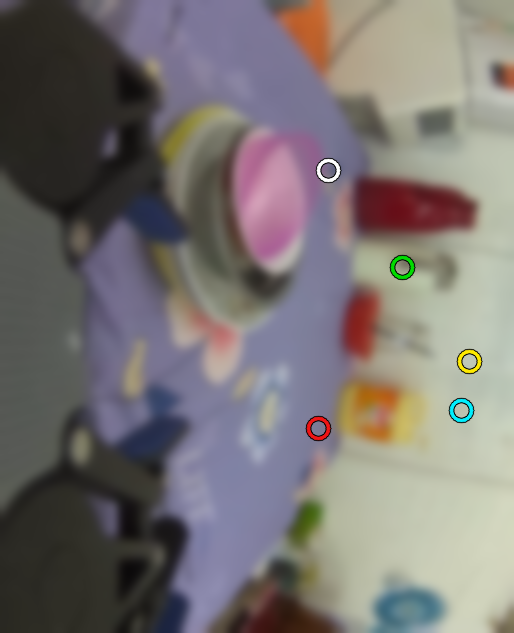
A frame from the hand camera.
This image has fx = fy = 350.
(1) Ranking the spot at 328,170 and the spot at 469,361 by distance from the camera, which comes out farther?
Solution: The spot at 469,361.
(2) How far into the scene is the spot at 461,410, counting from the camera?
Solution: Close to 87 centimeters.
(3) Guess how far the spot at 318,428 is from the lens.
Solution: The depth is 75 centimeters.
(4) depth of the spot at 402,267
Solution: It's 75 centimeters away.
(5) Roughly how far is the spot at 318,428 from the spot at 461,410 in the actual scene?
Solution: Close to 46 centimeters.
